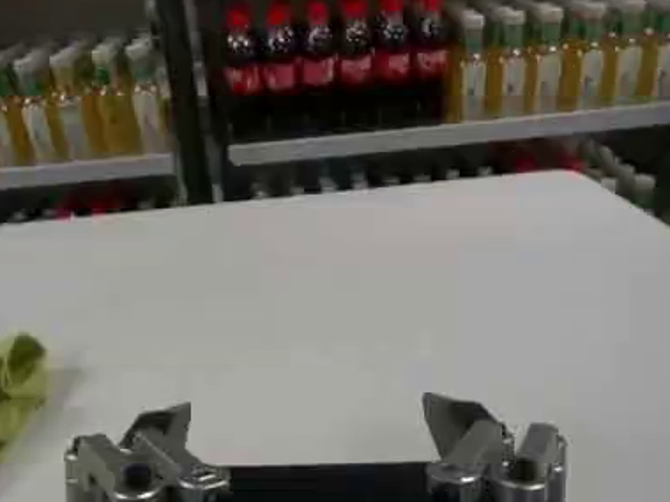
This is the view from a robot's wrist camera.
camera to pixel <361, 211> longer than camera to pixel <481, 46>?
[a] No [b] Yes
[a]
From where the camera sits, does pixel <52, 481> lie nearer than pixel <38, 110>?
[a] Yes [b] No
[a]
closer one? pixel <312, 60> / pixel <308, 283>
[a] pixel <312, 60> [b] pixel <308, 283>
[b]
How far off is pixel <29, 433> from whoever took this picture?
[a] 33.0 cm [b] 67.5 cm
[a]
